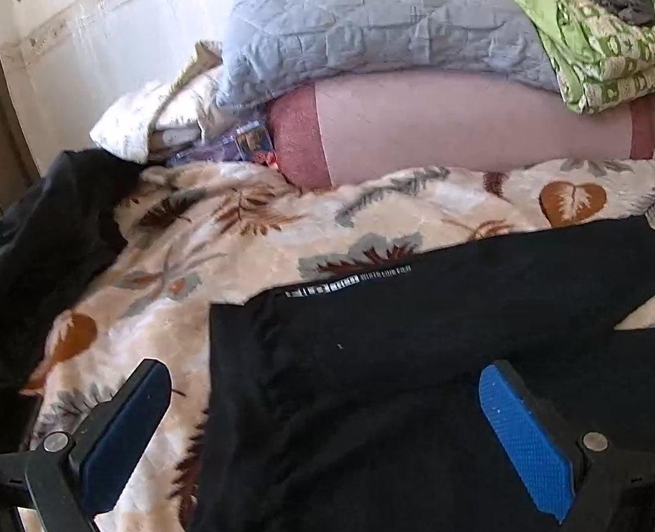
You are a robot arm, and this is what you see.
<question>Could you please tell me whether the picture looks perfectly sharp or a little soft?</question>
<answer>The picture looks a little soft, with fine details slightly blurred.</answer>
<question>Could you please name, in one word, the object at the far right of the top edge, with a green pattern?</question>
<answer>Cloth</answer>
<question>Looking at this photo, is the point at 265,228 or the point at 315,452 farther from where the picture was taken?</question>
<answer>point at 265,228</answer>
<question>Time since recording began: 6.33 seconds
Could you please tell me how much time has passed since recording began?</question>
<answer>It has been 6.33 seconds since recording began.</answer>
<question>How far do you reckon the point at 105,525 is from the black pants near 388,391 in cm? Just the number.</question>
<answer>23.9</answer>
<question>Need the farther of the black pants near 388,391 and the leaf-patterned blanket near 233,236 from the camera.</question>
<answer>leaf-patterned blanket</answer>
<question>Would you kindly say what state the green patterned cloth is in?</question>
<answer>Folded up</answer>
